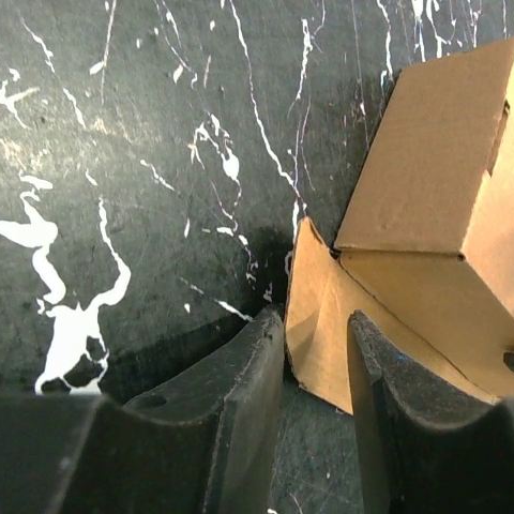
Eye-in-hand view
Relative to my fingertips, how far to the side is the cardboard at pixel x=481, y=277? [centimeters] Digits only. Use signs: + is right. 5.3
